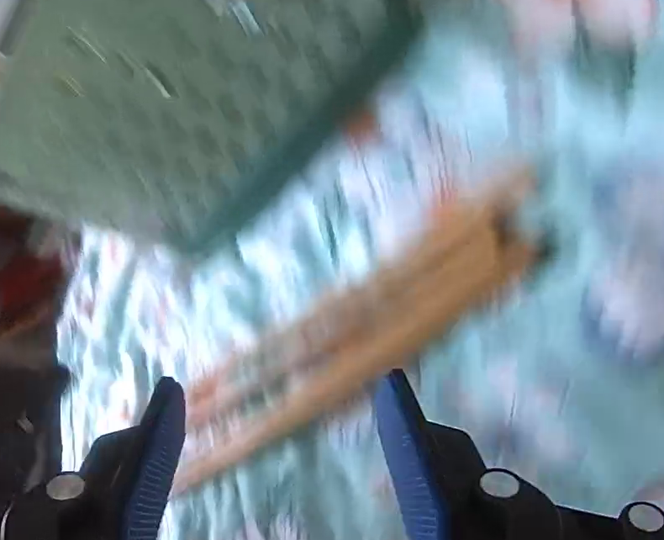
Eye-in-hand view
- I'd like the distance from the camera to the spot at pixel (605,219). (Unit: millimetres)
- I'd estimate 126 millimetres.
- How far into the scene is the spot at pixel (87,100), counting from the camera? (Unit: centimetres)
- Roughly 17.1 centimetres from the viewpoint.
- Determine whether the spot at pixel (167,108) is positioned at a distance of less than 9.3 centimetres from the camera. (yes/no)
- no
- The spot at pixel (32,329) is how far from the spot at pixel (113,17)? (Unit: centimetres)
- Best guess: 112.2 centimetres.
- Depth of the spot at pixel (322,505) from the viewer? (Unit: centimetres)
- The spot at pixel (322,505) sits about 18.4 centimetres away.
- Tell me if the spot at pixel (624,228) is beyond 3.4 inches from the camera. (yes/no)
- yes
